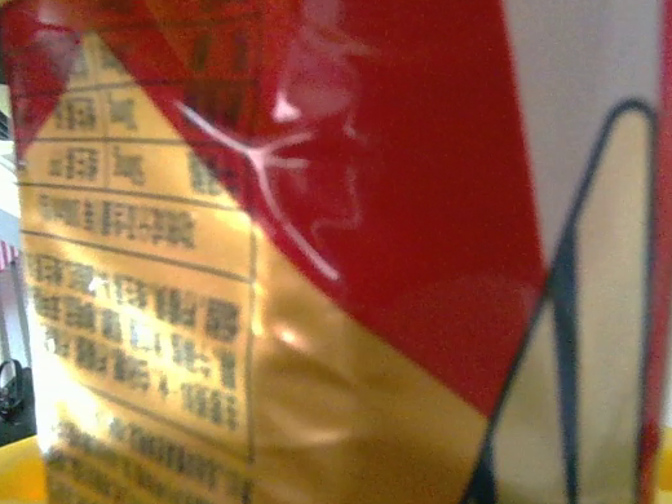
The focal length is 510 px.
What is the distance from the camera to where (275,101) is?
5.0 cm

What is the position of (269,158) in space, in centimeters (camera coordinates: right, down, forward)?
(-0.7, -0.9, 5.1)

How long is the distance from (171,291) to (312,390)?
1.9 centimetres

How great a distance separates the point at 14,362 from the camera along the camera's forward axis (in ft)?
1.733

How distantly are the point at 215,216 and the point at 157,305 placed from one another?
12 mm

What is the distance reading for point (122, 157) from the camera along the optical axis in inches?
2.19

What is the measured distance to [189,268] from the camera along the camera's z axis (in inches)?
2.16

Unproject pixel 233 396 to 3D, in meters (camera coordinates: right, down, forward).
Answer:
(-0.011, 0.015, 0.055)

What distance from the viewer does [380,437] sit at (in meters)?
0.054

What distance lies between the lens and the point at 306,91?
5.0cm

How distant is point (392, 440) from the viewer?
0.176ft

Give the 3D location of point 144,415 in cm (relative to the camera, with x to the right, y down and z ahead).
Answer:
(-2.2, 1.9, 5.9)

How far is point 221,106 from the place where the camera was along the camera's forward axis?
51mm

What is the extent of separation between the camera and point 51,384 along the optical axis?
0.207 ft
